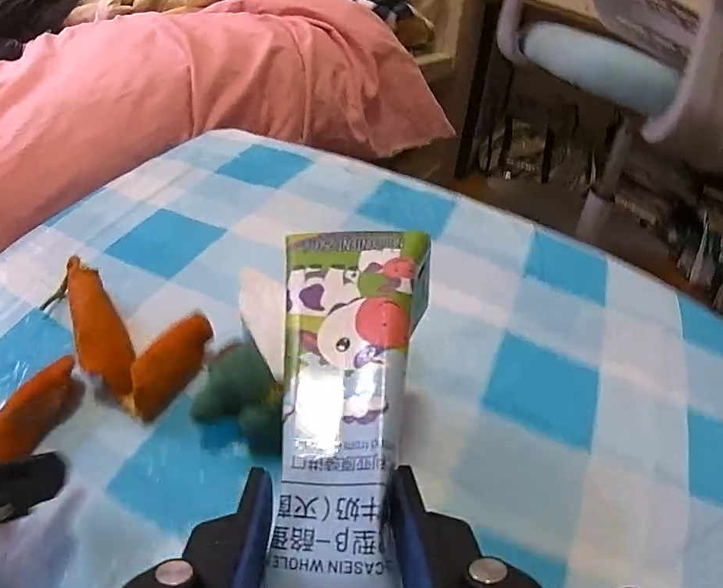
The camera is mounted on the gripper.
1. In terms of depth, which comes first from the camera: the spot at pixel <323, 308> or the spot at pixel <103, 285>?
the spot at pixel <323, 308>
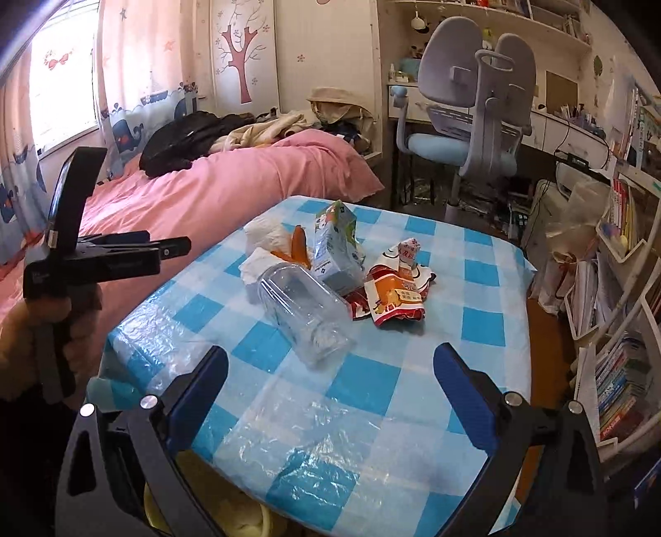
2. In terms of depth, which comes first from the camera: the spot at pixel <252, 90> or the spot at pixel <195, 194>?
the spot at pixel <195, 194>
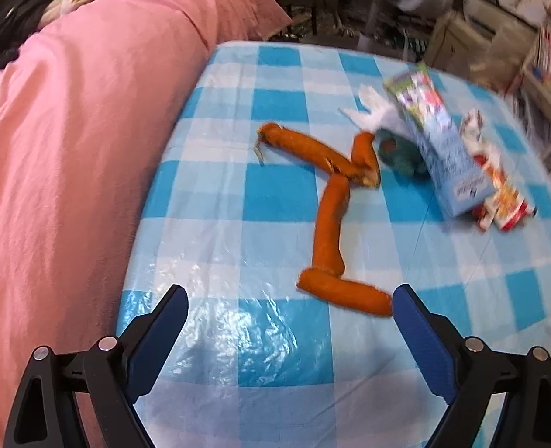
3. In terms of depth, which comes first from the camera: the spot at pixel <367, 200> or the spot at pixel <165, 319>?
the spot at pixel <165, 319>
